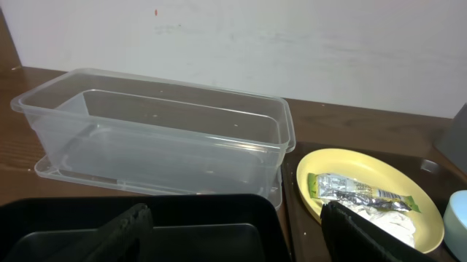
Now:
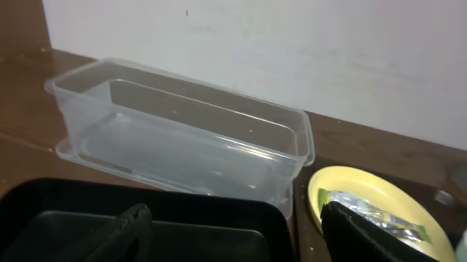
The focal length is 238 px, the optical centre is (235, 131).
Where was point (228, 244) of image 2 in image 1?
[222, 240]
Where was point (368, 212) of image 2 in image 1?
[357, 190]
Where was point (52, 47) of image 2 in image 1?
[23, 65]
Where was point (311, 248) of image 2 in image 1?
[304, 233]
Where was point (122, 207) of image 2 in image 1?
[110, 218]
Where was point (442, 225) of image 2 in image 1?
[429, 194]
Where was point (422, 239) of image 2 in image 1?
[410, 209]
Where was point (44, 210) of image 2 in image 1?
[29, 233]
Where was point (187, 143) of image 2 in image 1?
[168, 145]
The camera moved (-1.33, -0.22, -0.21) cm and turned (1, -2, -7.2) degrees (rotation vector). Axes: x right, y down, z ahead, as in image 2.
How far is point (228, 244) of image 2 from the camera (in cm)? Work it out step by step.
In image 1: (222, 240)
Lens distortion: small
With the camera's turn undone = (222, 240) rotated by (-1, 2, 7.2) degrees = (216, 243)
Parallax in x = 216 - 228 = -12 px
Pixels from centre = 216 - 235 = -19 px
Depth = (focal length * move right - pixels from centre * move ahead) / parallax = (238 * (-1.33) - (-19) * (-0.21)) / (-12) = (-316.54 - 3.99) / (-12) = -320.53 / (-12) = 26.7 cm
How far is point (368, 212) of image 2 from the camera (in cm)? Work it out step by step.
In image 1: (357, 190)
Lens distortion: small
With the camera's turn undone = (357, 190) rotated by (-1, 2, 7.2) degrees = (359, 211)
Parallax in x = 359 - 368 = -9 px, too small to triangulate
Depth by eye ≈ 30.9 cm
